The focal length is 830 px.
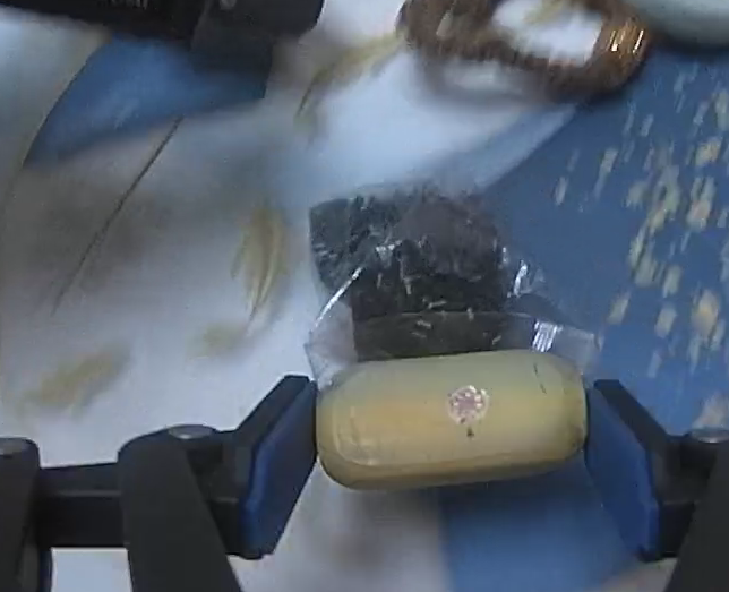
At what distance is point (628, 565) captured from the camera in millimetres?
184

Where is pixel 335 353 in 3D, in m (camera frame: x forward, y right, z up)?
(0.154, -0.005, -0.011)

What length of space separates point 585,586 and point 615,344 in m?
0.06

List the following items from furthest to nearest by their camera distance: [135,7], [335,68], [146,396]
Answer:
1. [335,68]
2. [146,396]
3. [135,7]

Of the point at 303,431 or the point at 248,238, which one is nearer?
the point at 303,431

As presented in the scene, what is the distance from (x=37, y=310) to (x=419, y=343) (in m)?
0.14

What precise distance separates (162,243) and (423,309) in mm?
116

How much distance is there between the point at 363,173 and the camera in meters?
0.24

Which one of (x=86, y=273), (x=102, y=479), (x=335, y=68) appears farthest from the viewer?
(x=335, y=68)

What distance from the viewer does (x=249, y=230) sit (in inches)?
9.43

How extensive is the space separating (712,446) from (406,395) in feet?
0.19

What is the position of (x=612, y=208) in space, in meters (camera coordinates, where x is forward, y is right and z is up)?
(0.226, 0.069, 0.024)

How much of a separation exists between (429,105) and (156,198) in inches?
3.44

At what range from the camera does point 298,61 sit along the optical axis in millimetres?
266

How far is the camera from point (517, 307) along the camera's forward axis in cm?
15.1

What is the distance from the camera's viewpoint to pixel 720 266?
21.4 centimetres

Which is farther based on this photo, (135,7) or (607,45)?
(607,45)

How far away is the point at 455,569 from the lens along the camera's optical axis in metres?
0.19

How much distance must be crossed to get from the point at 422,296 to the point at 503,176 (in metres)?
0.10

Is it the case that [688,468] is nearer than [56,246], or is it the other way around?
[688,468]

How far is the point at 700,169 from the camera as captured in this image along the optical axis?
0.23m

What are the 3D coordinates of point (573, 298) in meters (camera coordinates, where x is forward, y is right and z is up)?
(0.216, 0.054, -0.001)

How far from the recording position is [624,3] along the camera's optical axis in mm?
242
